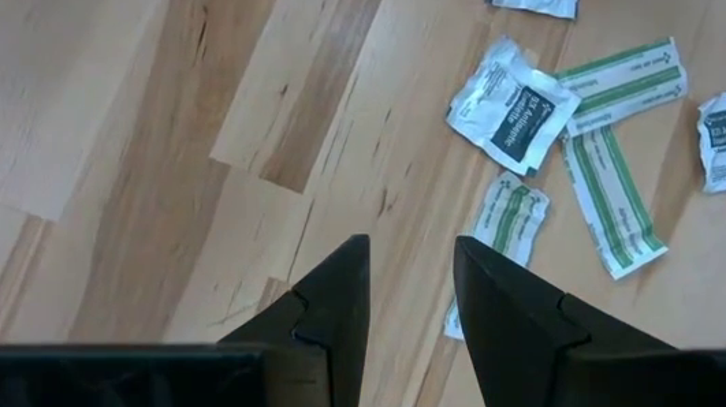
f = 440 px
> In the wrist camera image, does the white printed packet @ (513, 105) need to be moved right or left to be at the pale green-and-white strip packet @ (629, 243)?
right
> To place the white printed packet @ (513, 105) at the pale green-and-white strip packet @ (629, 243), would a person move it down or up in the picture?
down
> Suppose the fingers open to 30 mm. Is the white printed packet @ (513, 105) too wide to slip between them?
Yes.
